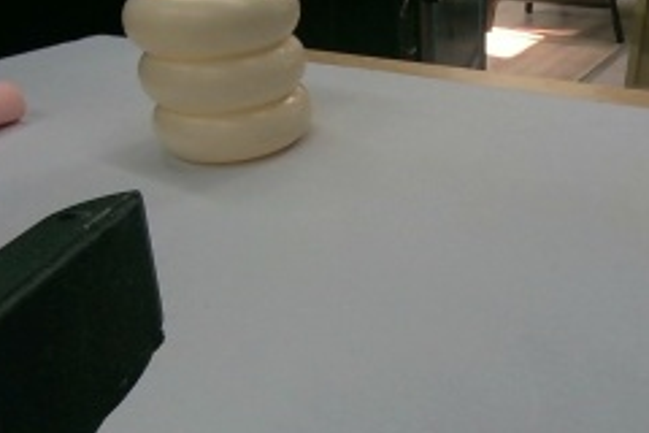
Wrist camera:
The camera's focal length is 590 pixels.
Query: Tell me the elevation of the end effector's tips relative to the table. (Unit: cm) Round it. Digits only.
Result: 9
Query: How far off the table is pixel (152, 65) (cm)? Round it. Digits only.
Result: 6
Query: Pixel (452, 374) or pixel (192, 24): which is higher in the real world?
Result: pixel (192, 24)
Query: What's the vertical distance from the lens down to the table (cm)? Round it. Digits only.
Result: 15
